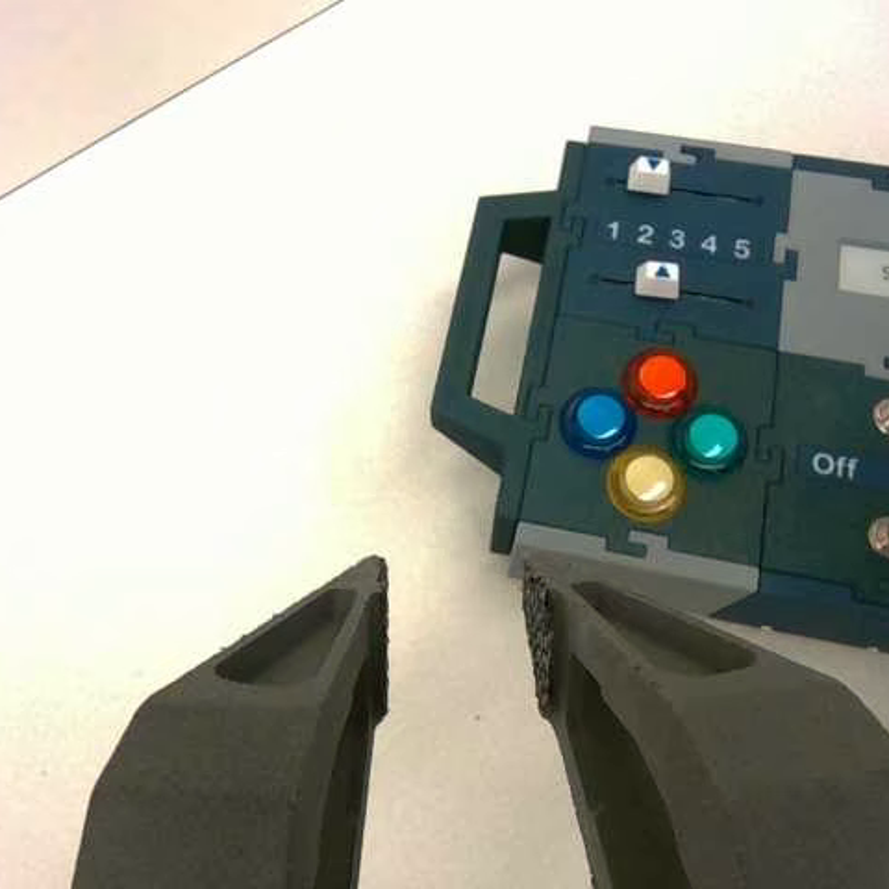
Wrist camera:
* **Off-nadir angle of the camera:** 19°
